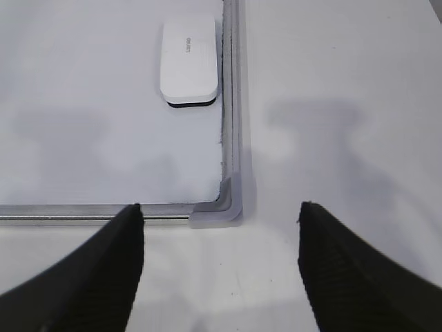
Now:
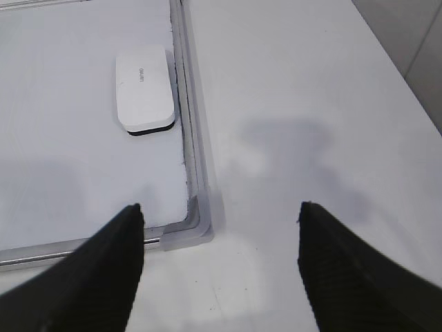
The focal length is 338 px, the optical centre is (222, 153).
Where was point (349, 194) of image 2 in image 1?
[391, 197]
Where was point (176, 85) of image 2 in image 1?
[221, 59]
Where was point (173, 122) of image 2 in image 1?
[214, 99]
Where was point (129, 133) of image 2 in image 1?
[169, 104]
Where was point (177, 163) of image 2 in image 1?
[213, 142]
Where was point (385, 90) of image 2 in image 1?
out of view
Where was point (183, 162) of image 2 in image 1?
[220, 142]
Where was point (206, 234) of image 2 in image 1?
[236, 218]
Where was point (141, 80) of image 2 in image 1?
[187, 51]
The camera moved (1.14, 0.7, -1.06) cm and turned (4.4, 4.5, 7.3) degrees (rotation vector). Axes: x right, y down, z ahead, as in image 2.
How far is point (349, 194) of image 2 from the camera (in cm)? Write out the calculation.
In image 1: (391, 197)
Lens distortion: small
Without the rotation = (391, 197) rotated by (-4.4, -4.5, -7.3) degrees = (366, 202)
Shift in x = 366 − 349 = 17 px
Pixels from centre = 366 − 222 = 144 px
Depth = (focal length × move right − pixels from centre × move ahead) / shift = (338 × 1.14 − 144 × (-1.06)) / 17 = (385.32 − (-152.64)) / 17 = 537.96 / 17 = 31.6 cm
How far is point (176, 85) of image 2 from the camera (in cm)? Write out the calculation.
In image 1: (221, 59)
Lens distortion: small
Without the rotation = (221, 59) rotated by (-4.4, -4.5, -7.3) degrees = (185, 89)
Shift in x = 185 − 176 = 9 px, too small to triangulate
Estimated depth ≈ 40.9 cm
